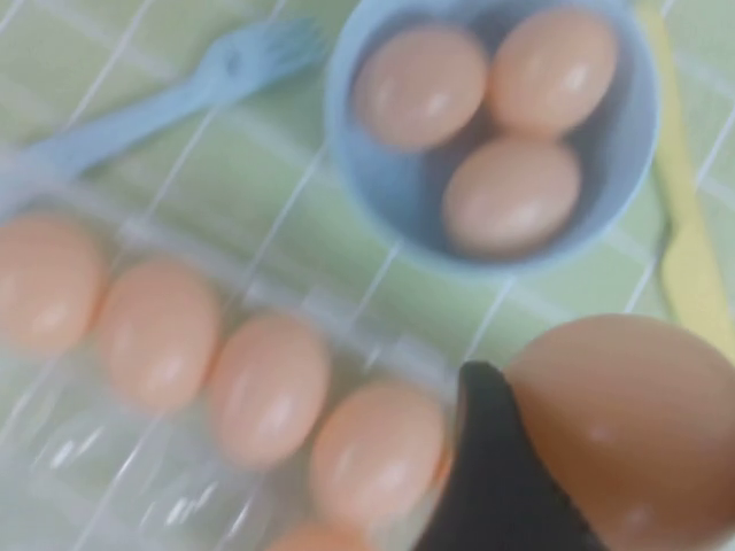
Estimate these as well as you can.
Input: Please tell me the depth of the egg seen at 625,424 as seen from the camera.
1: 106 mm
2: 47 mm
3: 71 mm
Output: 1
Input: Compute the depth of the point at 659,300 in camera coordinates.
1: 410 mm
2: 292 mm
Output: 2
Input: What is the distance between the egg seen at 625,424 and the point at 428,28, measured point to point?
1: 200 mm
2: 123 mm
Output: 1
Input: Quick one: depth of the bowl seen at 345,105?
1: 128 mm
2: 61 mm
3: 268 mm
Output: 3
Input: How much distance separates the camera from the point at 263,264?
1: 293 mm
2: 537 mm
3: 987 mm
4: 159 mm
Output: 1
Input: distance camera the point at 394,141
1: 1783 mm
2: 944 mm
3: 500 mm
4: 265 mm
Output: 4
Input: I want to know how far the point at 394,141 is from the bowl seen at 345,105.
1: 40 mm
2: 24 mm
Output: 2
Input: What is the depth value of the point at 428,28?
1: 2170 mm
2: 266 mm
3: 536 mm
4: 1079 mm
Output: 2
